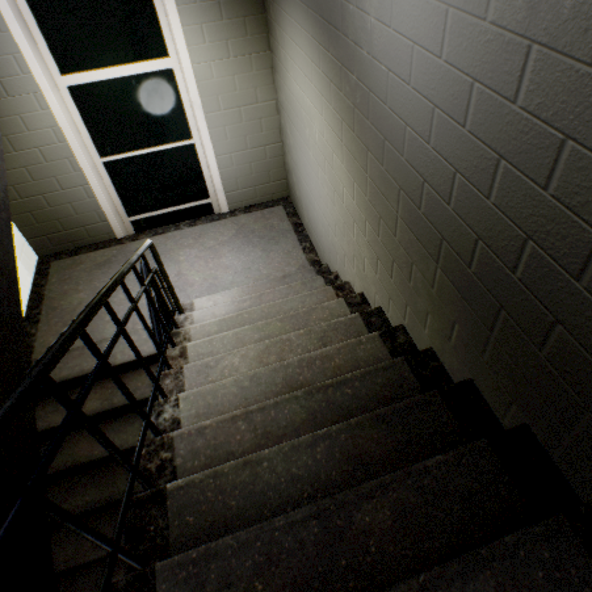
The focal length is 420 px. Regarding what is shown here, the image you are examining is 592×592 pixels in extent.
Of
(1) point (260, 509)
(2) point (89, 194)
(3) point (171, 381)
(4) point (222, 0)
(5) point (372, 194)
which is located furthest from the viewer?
(2) point (89, 194)

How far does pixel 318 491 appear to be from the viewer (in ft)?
5.47

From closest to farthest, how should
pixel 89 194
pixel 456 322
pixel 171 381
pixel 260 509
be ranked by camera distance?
pixel 260 509 → pixel 456 322 → pixel 171 381 → pixel 89 194

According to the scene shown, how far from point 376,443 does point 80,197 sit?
164 inches

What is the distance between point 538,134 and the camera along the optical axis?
1.06 meters

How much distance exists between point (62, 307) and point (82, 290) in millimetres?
249

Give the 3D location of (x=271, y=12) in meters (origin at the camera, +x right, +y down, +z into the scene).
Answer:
(-0.22, -2.51, 3.48)

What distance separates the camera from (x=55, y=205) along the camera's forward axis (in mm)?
4520

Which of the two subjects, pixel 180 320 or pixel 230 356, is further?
pixel 180 320

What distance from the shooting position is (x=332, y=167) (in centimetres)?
302

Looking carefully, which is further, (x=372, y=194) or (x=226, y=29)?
(x=226, y=29)

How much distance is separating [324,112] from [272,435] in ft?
6.91

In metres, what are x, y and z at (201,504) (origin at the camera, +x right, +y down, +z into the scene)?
(-0.35, 0.77, 1.69)

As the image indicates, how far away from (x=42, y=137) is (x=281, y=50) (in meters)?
2.42

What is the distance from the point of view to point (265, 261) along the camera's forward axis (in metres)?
4.51

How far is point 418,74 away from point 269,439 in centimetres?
168

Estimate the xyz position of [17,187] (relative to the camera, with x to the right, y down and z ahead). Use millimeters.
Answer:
(-2808, -1119, 4268)

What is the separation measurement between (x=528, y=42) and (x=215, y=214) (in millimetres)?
4445

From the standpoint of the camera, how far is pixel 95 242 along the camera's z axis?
4983 mm

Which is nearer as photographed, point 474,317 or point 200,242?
point 474,317

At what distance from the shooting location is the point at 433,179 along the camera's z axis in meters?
1.67

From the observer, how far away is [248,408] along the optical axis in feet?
6.90

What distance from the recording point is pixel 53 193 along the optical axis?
4.41m
